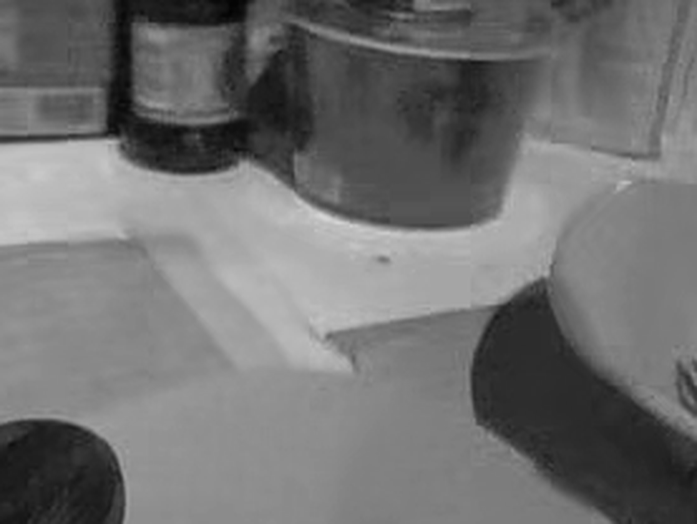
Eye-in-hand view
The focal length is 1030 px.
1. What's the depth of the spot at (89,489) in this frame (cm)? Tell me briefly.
9.4 cm.
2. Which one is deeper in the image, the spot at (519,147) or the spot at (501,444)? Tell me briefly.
Farther: the spot at (519,147)
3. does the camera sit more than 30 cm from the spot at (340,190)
yes
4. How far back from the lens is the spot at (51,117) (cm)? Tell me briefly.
Looks like 51.0 cm.
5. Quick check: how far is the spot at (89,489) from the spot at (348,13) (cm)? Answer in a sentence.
I'd say 38.0 cm.
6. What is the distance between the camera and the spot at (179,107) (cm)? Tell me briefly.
Roughly 48.5 cm.
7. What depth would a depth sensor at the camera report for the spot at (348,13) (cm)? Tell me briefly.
45.2 cm.
